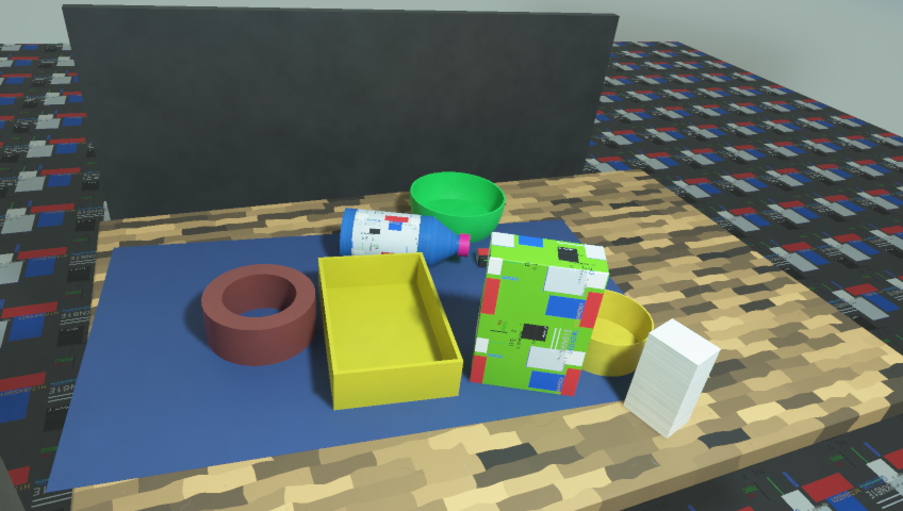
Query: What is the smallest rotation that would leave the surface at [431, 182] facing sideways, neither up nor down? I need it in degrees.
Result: approx. 4°
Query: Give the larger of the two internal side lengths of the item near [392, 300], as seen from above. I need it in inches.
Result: approx. 7.4 in
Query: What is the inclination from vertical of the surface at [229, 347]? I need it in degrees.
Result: approx. 0°
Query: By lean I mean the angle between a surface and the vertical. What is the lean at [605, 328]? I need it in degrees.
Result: approx. 90°
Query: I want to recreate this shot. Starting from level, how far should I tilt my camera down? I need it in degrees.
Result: approx. 33°
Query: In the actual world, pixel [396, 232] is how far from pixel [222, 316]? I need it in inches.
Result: approx. 9.4 in
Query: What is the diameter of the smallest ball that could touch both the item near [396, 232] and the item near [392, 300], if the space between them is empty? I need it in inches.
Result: approx. 0.5 in
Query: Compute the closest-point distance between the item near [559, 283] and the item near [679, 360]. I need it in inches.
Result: approx. 2.0 in
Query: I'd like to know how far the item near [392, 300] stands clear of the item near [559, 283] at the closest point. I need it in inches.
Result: approx. 0.7 in
